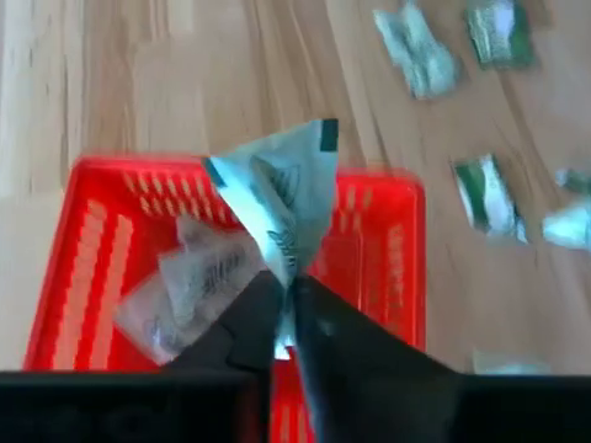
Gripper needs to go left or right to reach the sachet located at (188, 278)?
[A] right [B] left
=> [B] left
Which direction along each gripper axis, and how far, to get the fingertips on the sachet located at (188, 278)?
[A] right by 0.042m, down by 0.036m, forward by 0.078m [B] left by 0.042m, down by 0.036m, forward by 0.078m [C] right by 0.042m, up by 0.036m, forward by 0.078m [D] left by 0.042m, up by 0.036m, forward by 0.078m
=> [B] left by 0.042m, down by 0.036m, forward by 0.078m
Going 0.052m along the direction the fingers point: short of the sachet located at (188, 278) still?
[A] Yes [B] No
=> [A] Yes
